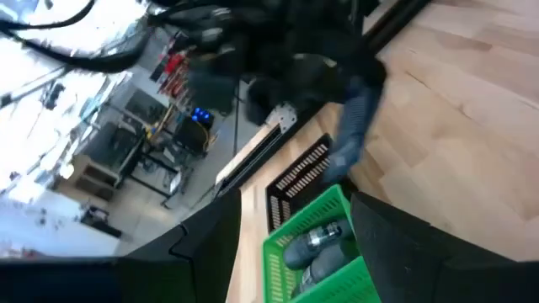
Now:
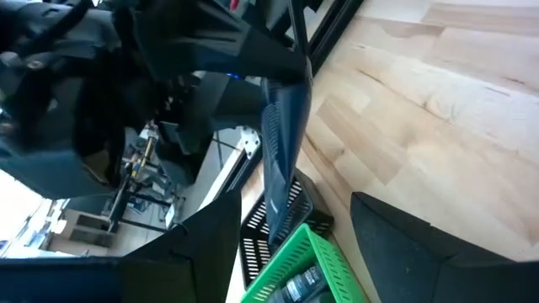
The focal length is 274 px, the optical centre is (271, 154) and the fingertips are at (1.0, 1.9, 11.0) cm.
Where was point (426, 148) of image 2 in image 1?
[454, 142]
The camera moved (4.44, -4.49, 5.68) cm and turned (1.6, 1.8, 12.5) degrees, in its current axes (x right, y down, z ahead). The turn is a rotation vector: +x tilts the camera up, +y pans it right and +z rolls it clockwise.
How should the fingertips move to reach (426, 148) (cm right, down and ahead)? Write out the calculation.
Same point in image 1: (454, 142)
Lens distortion: small
Without the rotation = (454, 142) rotated by (-1.6, -1.8, -12.5) degrees = (435, 112)
Parallax in y = 112 - 148 = -36 px
Pixels from centre = 112 - 154 = -42 px
Depth = (focal length * move down - pixels from centre * move ahead) / parallax = (274 * (-4.49) - (-42) * 5.68) / (-36) = (-1230.26 - (-238.56)) / (-36) = -991.7 / (-36) = 27.5 cm
Right of the camera = (x - centre x) * depth / focal length = (426 - 271) * 27.5 / 274 = 15.6 cm
Down from the camera = (y - centre y) * depth / focal length = (148 - 154) * 27.5 / 274 = -0.6 cm
Offset = (right, down, depth) - fingertips = (15.6, -0.6, 27.5) - (1.0, 1.9, 11.0) = (14.6, -2.5, 16.5) cm
Between the fingers? no
